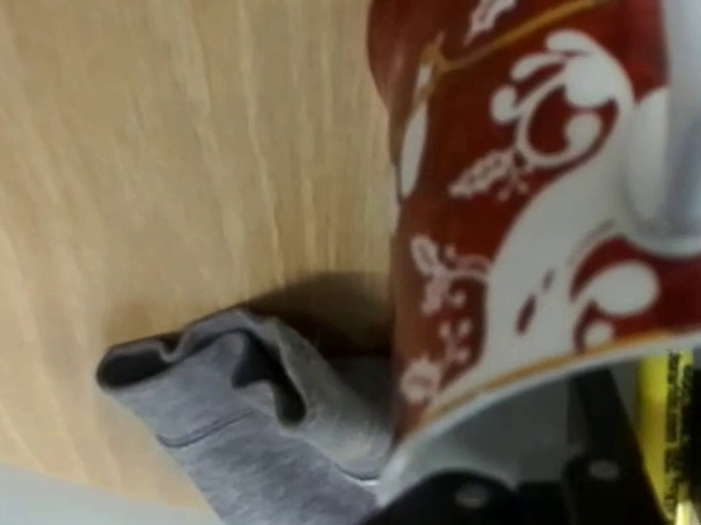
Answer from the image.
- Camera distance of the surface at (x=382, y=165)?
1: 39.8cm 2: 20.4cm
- 2
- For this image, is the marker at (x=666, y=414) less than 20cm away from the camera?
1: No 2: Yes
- 2
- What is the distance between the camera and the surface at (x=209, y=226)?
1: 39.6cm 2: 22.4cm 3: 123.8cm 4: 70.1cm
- 2
